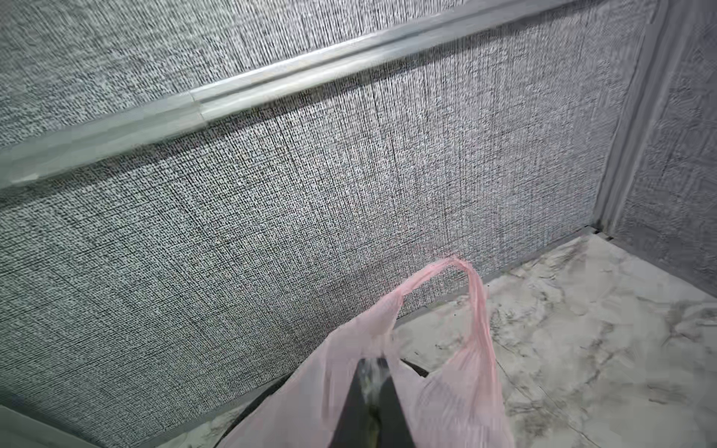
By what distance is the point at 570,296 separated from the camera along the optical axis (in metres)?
0.479

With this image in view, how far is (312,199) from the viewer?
392 mm

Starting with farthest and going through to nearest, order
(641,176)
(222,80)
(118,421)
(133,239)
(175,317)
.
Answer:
(641,176)
(118,421)
(175,317)
(133,239)
(222,80)

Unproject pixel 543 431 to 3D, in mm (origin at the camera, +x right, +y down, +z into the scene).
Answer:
(243, 263, 345)

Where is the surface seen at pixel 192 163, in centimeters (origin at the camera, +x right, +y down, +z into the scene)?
(-22.3, -7.8, 31.9)

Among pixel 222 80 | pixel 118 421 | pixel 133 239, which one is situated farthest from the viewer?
pixel 118 421

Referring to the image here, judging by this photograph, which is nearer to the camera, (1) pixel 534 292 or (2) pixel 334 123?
(2) pixel 334 123

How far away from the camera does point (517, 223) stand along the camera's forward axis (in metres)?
0.538

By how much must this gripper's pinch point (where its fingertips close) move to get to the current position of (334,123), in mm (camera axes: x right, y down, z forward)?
(-46, -186, 252)

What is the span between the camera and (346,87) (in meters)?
0.330

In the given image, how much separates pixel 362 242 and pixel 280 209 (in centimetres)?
15.4

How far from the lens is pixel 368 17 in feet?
0.973

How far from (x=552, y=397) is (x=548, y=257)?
0.285m

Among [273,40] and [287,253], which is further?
[287,253]

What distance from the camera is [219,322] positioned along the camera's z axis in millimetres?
440

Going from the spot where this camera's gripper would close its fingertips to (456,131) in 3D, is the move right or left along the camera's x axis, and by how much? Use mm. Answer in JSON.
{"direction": "right", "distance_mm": 146}

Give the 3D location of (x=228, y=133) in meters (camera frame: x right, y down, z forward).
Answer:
(-0.175, -0.112, 0.316)

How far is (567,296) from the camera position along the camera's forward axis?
0.481 metres

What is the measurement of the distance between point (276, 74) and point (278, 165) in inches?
4.39

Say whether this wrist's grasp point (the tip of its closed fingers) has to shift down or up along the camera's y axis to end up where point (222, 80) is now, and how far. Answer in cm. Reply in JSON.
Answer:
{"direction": "up", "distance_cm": 20.3}

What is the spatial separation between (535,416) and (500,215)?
32.1 cm

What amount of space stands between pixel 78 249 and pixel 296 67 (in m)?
0.359

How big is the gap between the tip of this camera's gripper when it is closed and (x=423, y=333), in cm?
43.2

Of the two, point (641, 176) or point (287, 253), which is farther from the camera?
point (641, 176)

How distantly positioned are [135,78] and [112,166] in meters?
0.104

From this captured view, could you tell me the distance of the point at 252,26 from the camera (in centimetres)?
27.2

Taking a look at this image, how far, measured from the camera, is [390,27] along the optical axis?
1.008 ft
